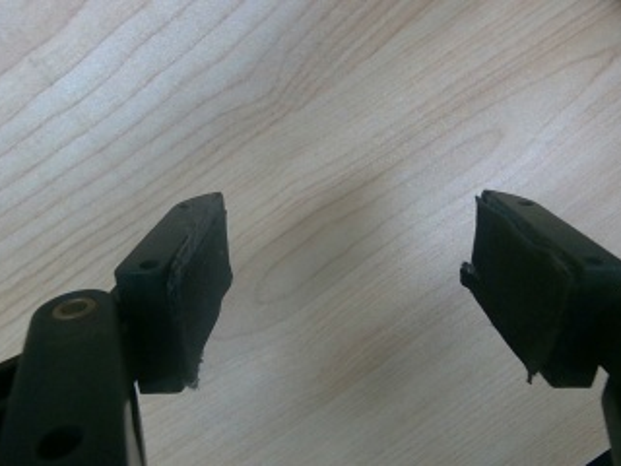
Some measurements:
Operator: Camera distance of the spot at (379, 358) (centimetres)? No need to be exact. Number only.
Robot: 16
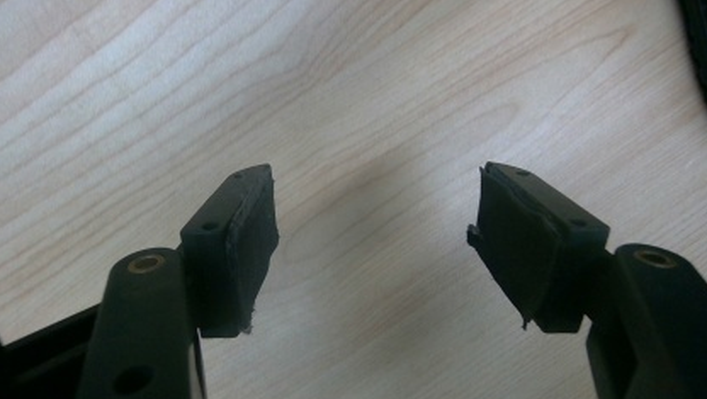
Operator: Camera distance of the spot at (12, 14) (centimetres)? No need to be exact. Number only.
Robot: 13
